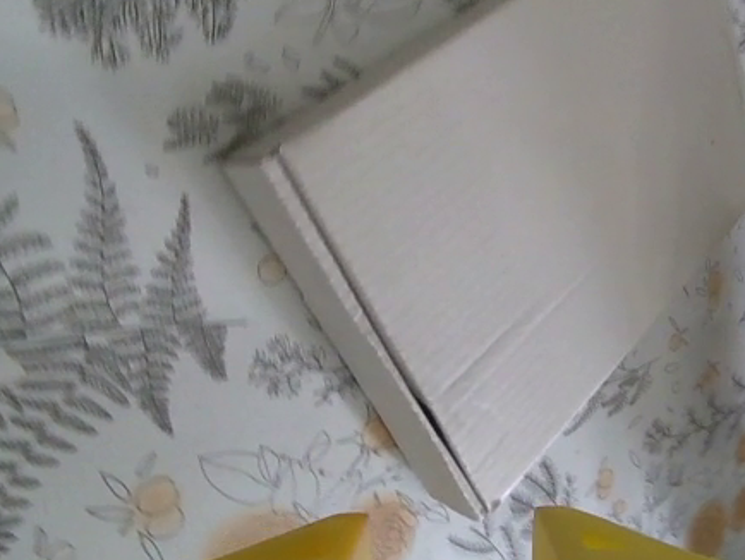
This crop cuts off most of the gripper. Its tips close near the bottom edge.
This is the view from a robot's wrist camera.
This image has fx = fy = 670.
Input: Determine whether the paper box near x=539, y=212 is within 200 millimetres of the end-effector fingertips. Answer in JSON.
Output: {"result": true}
